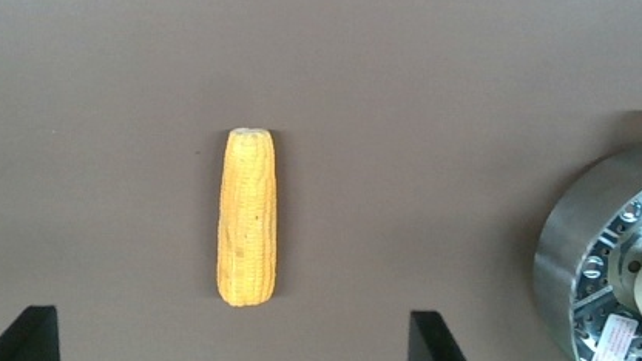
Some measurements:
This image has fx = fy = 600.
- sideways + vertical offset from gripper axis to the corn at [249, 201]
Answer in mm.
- left: 11mm, then down: 59mm
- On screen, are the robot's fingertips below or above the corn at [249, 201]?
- below
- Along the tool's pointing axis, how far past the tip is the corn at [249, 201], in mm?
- 337mm
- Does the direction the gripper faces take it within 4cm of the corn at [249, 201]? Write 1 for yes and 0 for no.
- 0
